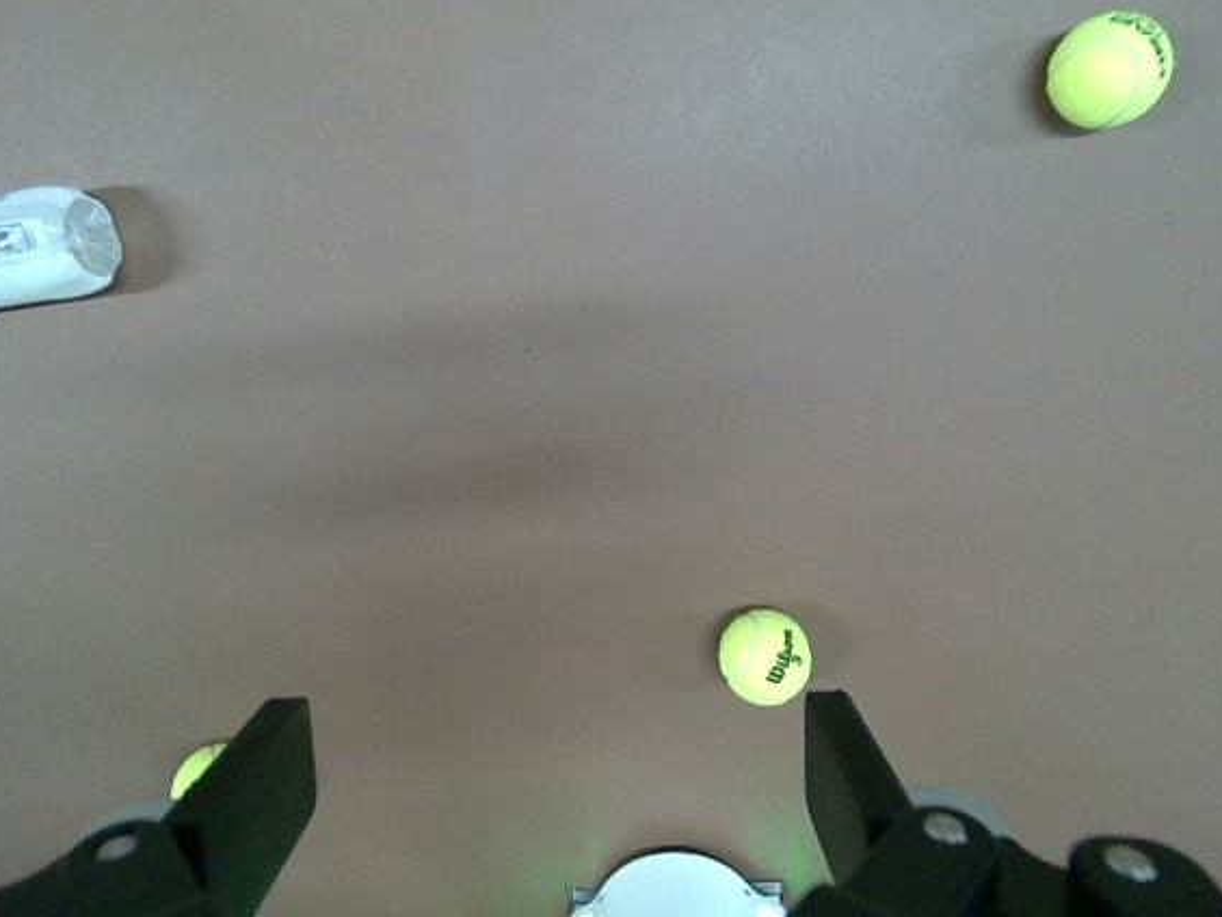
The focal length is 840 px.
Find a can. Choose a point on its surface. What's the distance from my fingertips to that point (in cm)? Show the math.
Where the fingertips would meet: at (559, 706), depth ~ 16.4 cm
Can: at (16, 247), depth ~ 54.6 cm
Ahead = object depth - fingertip depth = 54.6 - 16.4 = 38.2 cm
Right of the fingertips ~ -38.4 cm
Down from the fingertips ~ -16.1 cm
Distance = sqrt(ahead**2 + right**2 + down**2) = sqrt(38.2**2 + (-38.4)**2 + (-16.1)**2) = 56.5 cm
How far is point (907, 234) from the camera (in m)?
0.571
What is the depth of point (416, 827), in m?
0.722
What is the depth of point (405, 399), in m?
0.624
